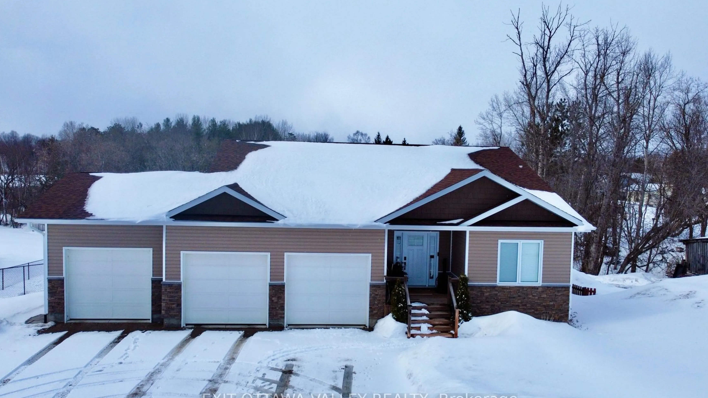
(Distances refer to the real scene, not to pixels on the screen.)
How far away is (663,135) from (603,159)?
20.5 feet

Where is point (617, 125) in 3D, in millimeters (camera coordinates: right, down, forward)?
(16905, -4725, 26045)

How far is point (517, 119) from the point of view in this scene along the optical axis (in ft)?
106

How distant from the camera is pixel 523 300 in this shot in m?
11.7

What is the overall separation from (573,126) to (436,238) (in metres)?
19.6

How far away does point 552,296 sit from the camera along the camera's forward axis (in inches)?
462

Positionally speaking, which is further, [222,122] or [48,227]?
[222,122]

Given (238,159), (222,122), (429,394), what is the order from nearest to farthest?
1. (429,394)
2. (238,159)
3. (222,122)

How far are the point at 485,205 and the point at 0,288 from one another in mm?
18348

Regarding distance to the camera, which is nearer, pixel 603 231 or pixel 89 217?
pixel 89 217

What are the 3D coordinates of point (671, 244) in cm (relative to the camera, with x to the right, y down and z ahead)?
(2257, 329, 2863)

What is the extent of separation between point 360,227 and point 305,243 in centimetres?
163

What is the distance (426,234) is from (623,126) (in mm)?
20503

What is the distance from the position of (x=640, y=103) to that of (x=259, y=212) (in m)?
27.7

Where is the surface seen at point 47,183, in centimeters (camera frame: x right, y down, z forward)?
(-2912, -142, 3920)

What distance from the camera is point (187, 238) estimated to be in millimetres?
11197

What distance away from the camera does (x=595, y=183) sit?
2614 centimetres

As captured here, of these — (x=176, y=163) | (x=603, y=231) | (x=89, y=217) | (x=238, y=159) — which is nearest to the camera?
(x=89, y=217)

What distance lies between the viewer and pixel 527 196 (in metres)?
11.5

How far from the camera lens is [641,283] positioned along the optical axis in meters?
20.5

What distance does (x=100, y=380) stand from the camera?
7.91m

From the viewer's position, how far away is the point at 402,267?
1321cm

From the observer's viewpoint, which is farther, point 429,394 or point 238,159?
point 238,159
